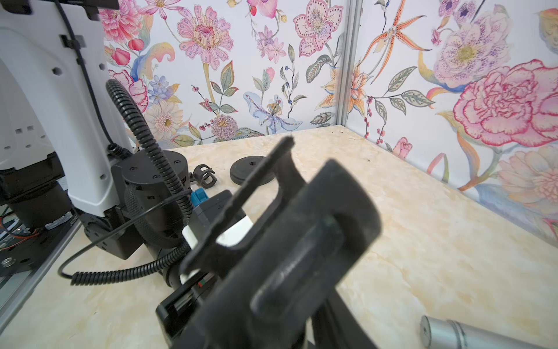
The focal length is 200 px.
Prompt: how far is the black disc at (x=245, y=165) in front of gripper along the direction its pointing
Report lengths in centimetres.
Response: 37.0 cm.

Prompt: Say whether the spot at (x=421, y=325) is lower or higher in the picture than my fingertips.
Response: Lower.

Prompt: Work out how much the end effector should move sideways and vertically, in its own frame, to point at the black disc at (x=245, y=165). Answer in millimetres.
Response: Left 72 mm, then down 122 mm.

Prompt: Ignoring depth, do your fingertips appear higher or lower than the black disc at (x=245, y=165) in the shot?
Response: Lower.

